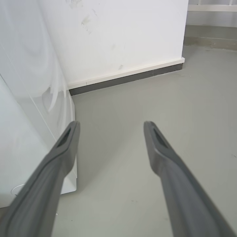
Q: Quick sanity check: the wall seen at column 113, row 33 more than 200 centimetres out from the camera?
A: nope
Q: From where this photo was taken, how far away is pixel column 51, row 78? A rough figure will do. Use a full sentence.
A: From the viewpoint of this photo, pixel column 51, row 78 is 53 centimetres away.
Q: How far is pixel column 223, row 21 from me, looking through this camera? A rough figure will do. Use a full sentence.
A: In camera coordinates, pixel column 223, row 21 has a depth of 132 centimetres.
